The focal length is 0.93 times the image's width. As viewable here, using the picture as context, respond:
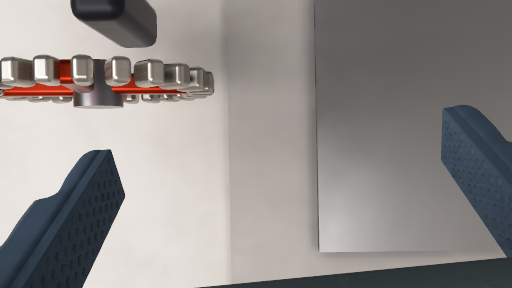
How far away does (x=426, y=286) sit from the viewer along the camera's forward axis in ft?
0.23

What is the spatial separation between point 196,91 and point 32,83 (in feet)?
0.26

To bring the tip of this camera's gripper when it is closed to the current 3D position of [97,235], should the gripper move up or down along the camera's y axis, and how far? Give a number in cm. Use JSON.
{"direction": "down", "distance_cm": 2.4}

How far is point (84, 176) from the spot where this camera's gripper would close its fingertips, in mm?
62

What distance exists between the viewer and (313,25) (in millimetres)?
380

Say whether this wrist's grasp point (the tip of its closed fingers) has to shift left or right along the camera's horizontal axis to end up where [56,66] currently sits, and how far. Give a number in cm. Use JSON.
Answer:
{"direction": "left", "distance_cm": 9.1}

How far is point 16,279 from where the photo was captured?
0.11 m

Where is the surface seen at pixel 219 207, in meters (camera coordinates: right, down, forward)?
(-0.030, 0.052, 0.389)

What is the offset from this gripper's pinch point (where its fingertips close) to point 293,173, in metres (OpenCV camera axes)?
(0.023, 0.020, 0.218)

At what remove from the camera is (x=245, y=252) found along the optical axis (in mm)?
383

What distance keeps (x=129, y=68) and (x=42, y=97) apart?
10.7 cm

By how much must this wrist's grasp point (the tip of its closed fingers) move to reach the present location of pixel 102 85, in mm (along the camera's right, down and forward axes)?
(-86, -34, 84)

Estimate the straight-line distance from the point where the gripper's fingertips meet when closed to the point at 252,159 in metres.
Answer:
0.22

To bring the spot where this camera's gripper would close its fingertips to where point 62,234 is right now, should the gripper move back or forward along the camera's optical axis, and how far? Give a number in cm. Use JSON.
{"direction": "back", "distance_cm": 4.0}

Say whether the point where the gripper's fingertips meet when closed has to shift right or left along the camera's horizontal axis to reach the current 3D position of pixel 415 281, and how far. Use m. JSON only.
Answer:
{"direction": "right", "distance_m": 0.017}

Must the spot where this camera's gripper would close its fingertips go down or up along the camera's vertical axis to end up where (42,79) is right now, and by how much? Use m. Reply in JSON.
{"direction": "up", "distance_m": 0.030}

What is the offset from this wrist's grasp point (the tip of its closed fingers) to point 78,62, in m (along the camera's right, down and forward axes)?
(-0.080, -0.037, 0.033)

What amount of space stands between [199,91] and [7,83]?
0.298ft

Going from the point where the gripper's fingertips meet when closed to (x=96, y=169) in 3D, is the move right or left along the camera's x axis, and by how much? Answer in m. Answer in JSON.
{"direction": "left", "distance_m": 0.057}

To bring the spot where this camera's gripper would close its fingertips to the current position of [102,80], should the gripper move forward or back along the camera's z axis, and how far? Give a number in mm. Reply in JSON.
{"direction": "forward", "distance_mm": 84}
